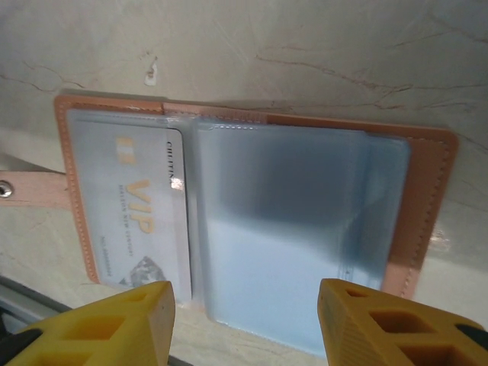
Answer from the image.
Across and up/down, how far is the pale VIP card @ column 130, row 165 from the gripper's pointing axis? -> To center the pale VIP card @ column 130, row 165 on the tool axis, the gripper moves 50 millimetres to the left and 22 millimetres up.
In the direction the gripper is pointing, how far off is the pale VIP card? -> To be level with the pale VIP card, the gripper must still advance 52 millimetres.
